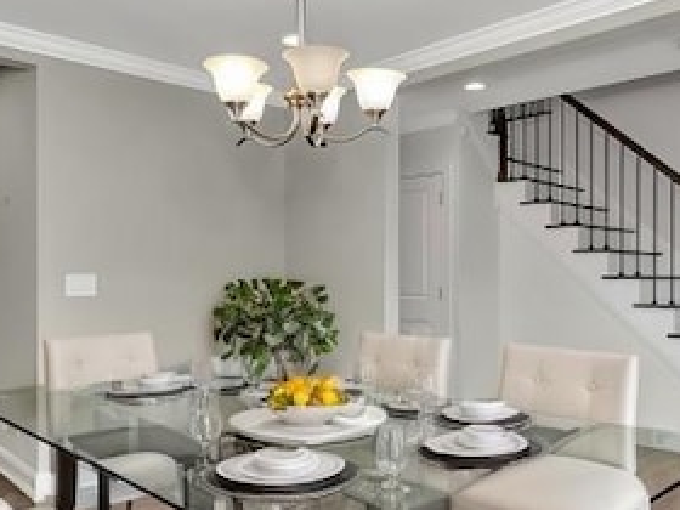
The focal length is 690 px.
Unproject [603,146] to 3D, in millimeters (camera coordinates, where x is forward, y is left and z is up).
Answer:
(5990, -2268, 920)

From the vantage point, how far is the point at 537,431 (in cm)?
228

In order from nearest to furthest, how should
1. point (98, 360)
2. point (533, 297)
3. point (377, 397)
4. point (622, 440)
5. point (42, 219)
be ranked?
1. point (622, 440)
2. point (377, 397)
3. point (98, 360)
4. point (42, 219)
5. point (533, 297)

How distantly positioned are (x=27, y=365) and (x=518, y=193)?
12.3ft

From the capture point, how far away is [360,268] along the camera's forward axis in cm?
457

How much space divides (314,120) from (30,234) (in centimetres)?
223

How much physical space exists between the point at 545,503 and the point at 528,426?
0.51 metres

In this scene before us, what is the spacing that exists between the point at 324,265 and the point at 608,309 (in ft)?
6.84

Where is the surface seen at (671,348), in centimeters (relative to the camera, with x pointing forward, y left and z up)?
(476, -229, -65)

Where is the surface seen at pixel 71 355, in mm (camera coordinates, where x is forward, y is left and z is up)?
(3065, 1186, -451)

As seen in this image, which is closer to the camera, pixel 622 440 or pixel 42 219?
pixel 622 440

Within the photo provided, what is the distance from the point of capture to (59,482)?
2.59m

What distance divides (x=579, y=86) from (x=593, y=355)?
2232 millimetres

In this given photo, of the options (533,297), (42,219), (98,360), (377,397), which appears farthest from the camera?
(533,297)

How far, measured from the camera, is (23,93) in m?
3.98

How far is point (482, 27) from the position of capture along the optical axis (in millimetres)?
3643

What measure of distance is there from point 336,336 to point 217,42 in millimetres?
1978

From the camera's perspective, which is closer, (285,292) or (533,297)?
(285,292)

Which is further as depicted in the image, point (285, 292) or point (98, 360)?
point (285, 292)

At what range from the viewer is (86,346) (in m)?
3.14

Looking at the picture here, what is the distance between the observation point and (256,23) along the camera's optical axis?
11.7 feet

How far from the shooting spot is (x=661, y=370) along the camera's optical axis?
477 centimetres

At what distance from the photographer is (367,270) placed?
454cm
